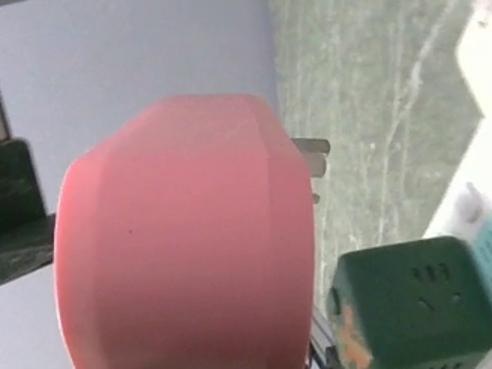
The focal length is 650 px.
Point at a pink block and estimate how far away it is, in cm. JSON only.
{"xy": [183, 251], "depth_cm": 8.3}
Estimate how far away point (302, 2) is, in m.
0.599
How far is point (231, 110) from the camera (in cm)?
11.4
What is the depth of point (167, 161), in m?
0.086
